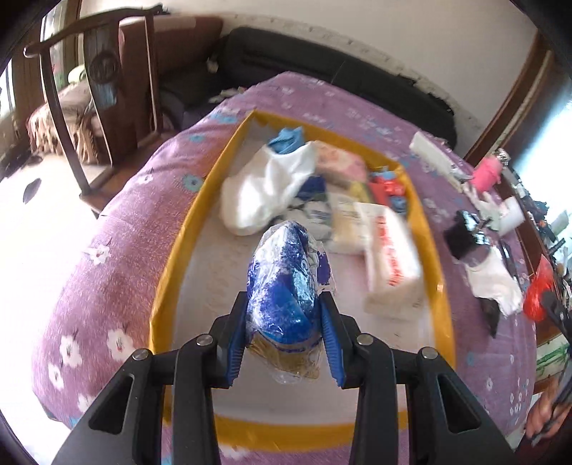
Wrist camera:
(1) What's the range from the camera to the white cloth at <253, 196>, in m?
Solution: 0.171 m
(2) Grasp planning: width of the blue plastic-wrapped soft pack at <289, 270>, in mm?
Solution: 32 mm
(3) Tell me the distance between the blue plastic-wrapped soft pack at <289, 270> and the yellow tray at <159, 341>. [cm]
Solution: 8.3 cm
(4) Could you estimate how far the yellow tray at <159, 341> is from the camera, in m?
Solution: 0.098 m
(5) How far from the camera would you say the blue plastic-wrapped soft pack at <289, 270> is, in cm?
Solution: 9.9 cm
